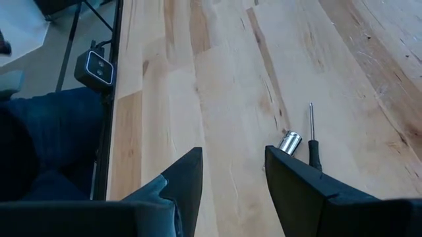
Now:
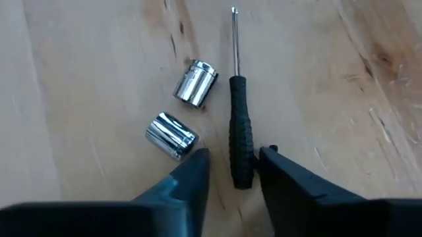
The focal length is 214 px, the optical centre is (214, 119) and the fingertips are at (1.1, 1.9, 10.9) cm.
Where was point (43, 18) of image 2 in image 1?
[209, 106]
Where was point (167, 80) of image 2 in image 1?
[272, 141]
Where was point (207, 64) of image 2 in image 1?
[296, 133]
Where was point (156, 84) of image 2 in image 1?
[266, 142]
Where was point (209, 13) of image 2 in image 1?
[296, 105]
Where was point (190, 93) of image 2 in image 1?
[286, 148]
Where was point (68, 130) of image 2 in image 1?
[220, 164]
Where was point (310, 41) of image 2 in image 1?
[360, 121]
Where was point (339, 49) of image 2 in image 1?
[380, 127]
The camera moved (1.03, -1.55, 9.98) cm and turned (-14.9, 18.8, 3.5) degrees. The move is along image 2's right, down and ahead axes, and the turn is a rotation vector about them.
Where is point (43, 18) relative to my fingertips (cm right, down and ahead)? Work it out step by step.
In image 1: (209, 106)
Lens distortion: small
Corrected for the turn = (209, 106) rotated by (14.9, -18.8, -3.5) degrees = (130, 47)
Parallax in x = 130 − 43 = 87 px
Pixels from centre = 130 − 214 = -84 px
Depth = (focal length × move right − pixels from centre × move ahead) / parallax = (214 × 1.03 − (-84) × 9.98) / 87 = (220.42 − (-838.32)) / 87 = 1058.74 / 87 = 12.2 cm
Right of the camera ≈ -9.9 cm
Down from the camera ≈ -5.8 cm
From the fingertips = (right, down, depth) − fingertips = (-9.9, -5.8, 12.2) − (1.1, 1.9, 10.9) = (-11.0, -7.7, 1.3) cm
If I closed now, would that point be between the fingertips? no
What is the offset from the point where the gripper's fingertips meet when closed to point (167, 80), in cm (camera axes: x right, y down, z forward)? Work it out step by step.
In image 1: (272, 141)
Lens distortion: small
Corrected for the turn = (272, 141) rotated by (14.9, -18.8, -3.5) degrees = (200, 83)
Parallax in x = 200 − 167 = 33 px
Pixels from centre = 200 − 214 = -14 px
Depth = (focal length × move right − pixels from centre × move ahead) / parallax = (214 × 1.03 − (-14) × 9.98) / 33 = (220.42 − (-139.72)) / 33 = 360.14 / 33 = 10.9 cm
Right of the camera = (x − centre x) × depth / focal length = (167 − 214) × 10.9 / 214 = -2.4 cm
Down from the camera = (y − centre y) × depth / focal length = (80 − 119) × 10.9 / 214 = -2.0 cm
From the fingertips = (right, down, depth) − fingertips = (-2.4, -2.0, 10.9) − (1.1, 1.9, 10.9) = (-3.5, -3.9, 0.0) cm
If I closed now, would that point be between the fingertips? no
